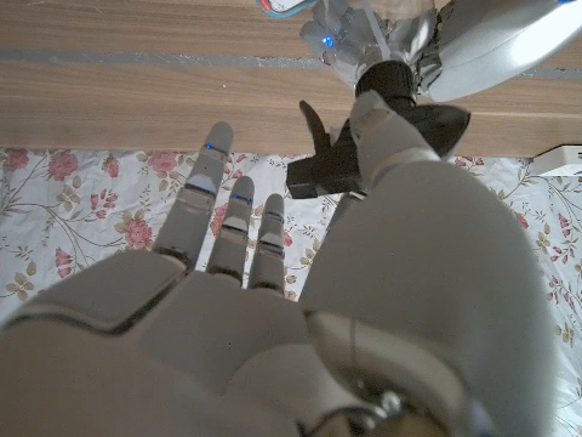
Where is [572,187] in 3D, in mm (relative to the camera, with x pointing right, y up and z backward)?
(717, 72, -678)

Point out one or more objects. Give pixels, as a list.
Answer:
- black pump cap (334, 168)

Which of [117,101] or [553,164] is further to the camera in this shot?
[553,164]

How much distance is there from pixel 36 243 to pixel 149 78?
0.43m

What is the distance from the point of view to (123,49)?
33.8 centimetres

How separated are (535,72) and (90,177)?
2.680ft

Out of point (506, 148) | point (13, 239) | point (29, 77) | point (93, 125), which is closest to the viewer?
point (29, 77)

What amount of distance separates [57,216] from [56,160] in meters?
0.11

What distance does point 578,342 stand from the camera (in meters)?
0.62

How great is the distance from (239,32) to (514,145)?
2.098 feet

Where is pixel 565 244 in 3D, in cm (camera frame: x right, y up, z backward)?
(68.1, -6.0, -65.7)

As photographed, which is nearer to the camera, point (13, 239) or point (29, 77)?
point (29, 77)

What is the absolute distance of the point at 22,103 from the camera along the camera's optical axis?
43.2 centimetres

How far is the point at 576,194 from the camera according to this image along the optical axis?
2.216 feet

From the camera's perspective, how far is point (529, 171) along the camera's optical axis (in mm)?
677

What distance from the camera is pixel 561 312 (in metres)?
0.63

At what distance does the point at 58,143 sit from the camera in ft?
1.84

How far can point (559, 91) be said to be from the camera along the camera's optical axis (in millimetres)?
434
